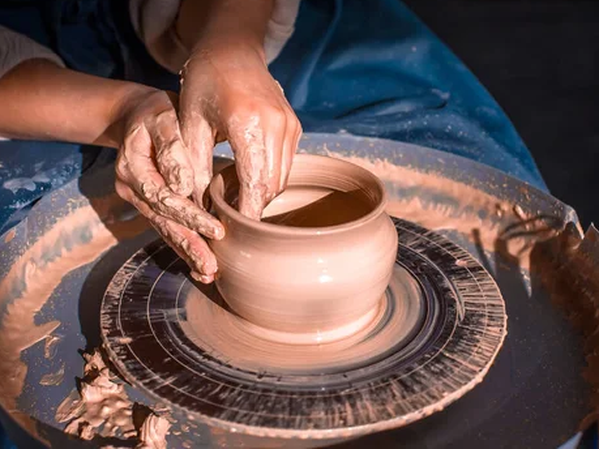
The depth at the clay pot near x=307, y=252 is 87.8 cm.
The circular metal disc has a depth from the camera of 86.0 cm.
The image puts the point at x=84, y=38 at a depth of 130.9 cm.
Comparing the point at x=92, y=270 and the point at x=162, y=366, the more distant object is the point at x=92, y=270.
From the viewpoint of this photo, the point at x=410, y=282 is 97.0 cm away.
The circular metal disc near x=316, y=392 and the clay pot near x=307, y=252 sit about 9.8 cm from each other.
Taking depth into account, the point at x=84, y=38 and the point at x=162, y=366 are 52.8 cm apart.
